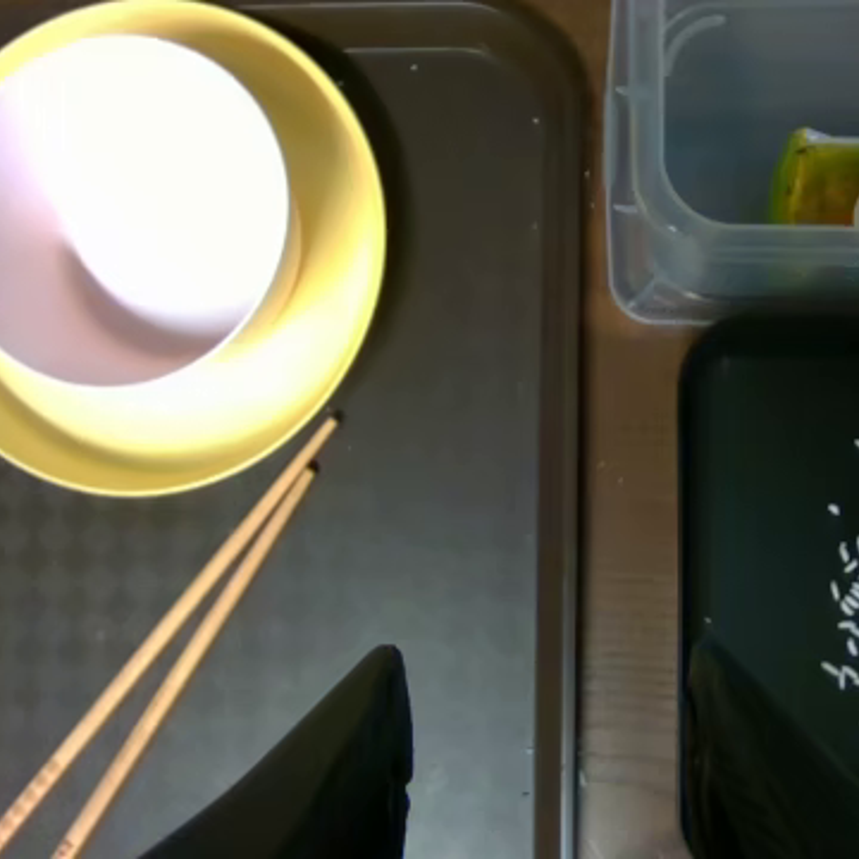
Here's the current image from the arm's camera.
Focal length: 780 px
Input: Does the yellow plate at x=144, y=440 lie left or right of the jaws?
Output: left
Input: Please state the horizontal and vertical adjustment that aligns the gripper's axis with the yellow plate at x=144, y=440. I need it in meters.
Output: 0.151 left / 0.058 down
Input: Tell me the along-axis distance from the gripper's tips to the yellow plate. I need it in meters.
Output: 0.196
